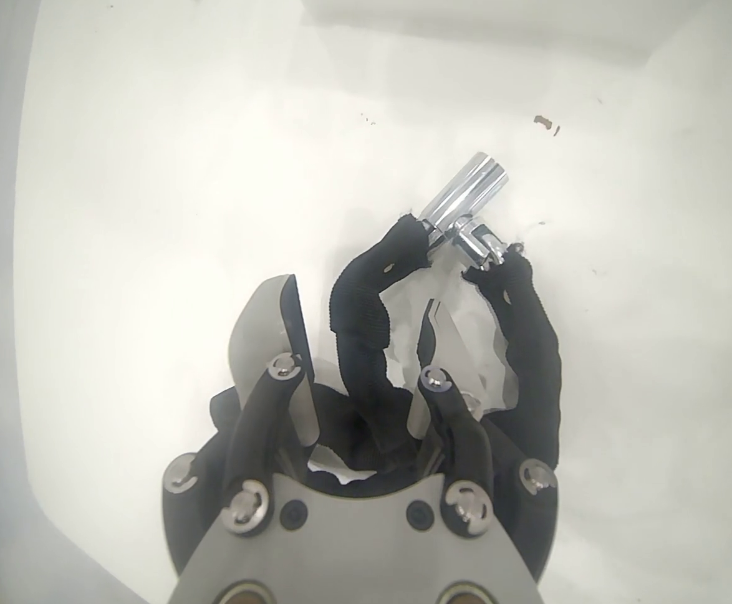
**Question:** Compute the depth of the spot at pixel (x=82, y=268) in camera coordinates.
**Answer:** roughly 21.7 centimeters

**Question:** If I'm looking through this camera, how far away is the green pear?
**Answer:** not found

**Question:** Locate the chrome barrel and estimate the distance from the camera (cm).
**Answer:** (x=466, y=203), 13.0 centimeters

